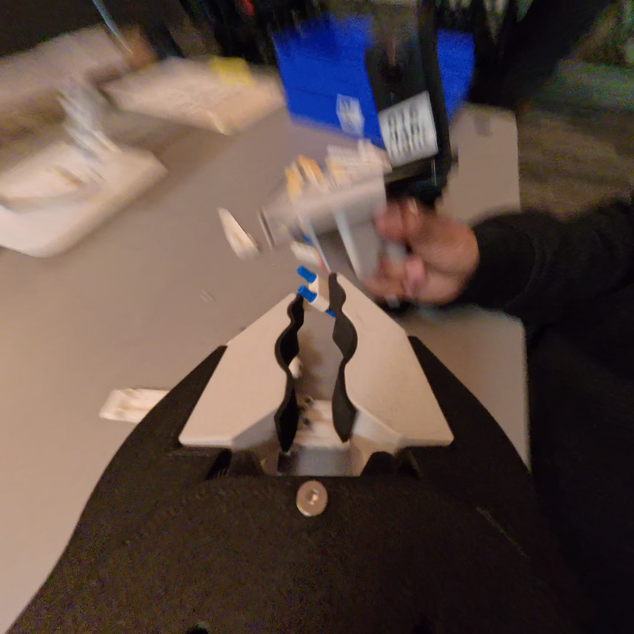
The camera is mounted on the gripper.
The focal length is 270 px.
Which one is deeper in the image, pixel <458, 23> or pixel <628, 28>? Use a full sentence. Answer: Ranking pixel <628, 28> and pixel <458, 23> by depth, the farther comes out as pixel <628, 28>.
Which is closer to where the photo was taken from, pixel <521, 352> or pixel <259, 149>? Use a full sentence. Answer: The nearer to the camera, of pixel <521, 352> and pixel <259, 149>, is pixel <521, 352>.
Which one is less deep in the scene, pixel <96, 59> or pixel <16, 371>? Use a full sentence. Answer: From the camera's viewpoint, the closer of pixel <96, 59> and pixel <16, 371> is pixel <16, 371>.
At what distance from the camera does pixel <189, 233> appear? Use a full sentence. Answer: The distance between the lens and pixel <189, 233> is 13.1 inches.
Judging from the image, how far is pixel <521, 352> from pixel <16, 371>? Use a full sentence. Answer: Measured point to point, pixel <521, 352> and pixel <16, 371> are 18.1 inches apart.
